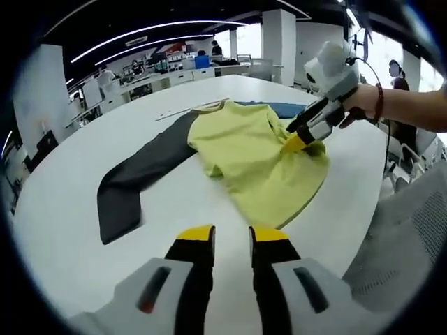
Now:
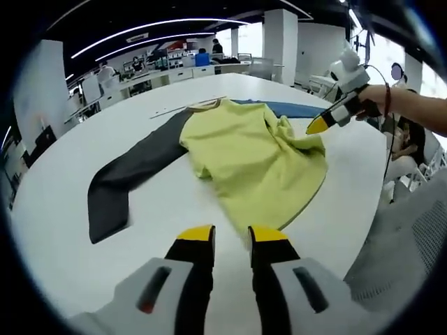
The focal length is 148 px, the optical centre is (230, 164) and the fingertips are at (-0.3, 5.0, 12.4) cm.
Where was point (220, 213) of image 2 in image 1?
[231, 208]
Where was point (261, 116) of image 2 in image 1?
[265, 117]
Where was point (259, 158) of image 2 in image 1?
[265, 156]
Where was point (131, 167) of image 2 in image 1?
[140, 169]
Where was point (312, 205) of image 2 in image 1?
[315, 200]
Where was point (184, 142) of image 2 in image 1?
[193, 142]
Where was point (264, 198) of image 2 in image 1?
[271, 194]
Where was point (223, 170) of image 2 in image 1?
[233, 168]
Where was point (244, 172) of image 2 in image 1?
[253, 170]
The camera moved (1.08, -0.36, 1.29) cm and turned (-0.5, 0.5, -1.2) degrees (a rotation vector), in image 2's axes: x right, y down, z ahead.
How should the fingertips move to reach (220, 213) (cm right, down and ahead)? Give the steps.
In image 1: (231, 208)
Lens distortion: small
With the camera's turn undone = (231, 208) rotated by (0.5, -0.5, 1.2) degrees = (229, 207)
Parallax in x = 229 - 220 = 9 px, too small to triangulate
Depth: about 17.1 cm
Right of the camera = (x - centre x) * depth / focal length = (220 - 230) * 17.1 / 148 = -1.2 cm
Down from the camera = (y - centre y) * depth / focal length = (213 - 164) * 17.1 / 148 = 5.7 cm
From the fingertips = (right, down, depth) - fingertips = (-1.2, 5.7, 17.1) - (-0.3, 5.0, 12.4) = (-0.9, 0.7, 4.7) cm
Between the fingers? no
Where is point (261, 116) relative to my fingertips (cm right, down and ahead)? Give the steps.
In image 1: (265, 117)
Lens distortion: small
With the camera's turn undone = (265, 117) rotated by (0.5, -0.5, 1.2) degrees = (265, 116)
Parallax in x = 265 - 261 = 4 px, too small to triangulate
Depth: about 32.4 cm
Right of the camera: about 7.3 cm
Down from the camera: about -11.1 cm
From the fingertips = (right, down, depth) - fingertips = (7.3, -11.1, 32.4) - (-0.3, 5.0, 12.4) = (7.6, -16.1, 20.0) cm
Between the fingers? no
